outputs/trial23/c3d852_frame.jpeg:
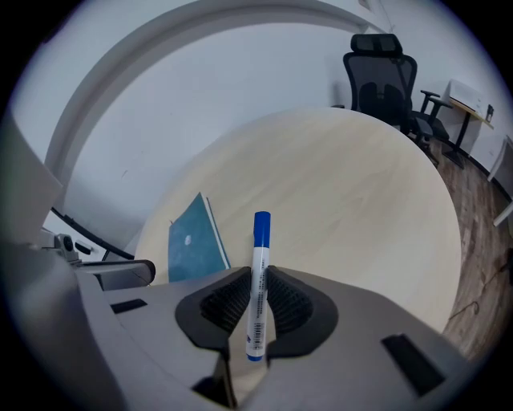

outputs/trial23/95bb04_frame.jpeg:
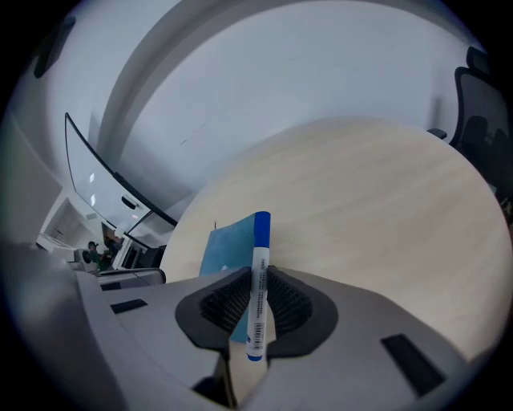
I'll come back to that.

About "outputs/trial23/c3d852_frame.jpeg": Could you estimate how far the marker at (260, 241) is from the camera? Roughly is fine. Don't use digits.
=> five inches
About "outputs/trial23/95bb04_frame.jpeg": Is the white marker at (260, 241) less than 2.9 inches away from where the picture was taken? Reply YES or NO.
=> NO
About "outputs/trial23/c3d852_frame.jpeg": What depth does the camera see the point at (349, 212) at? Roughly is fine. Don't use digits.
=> six inches
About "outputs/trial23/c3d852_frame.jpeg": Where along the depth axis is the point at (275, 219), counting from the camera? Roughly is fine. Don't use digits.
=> eight inches
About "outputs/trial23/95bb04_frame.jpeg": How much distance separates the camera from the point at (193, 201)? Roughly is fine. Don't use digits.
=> twenty-two inches
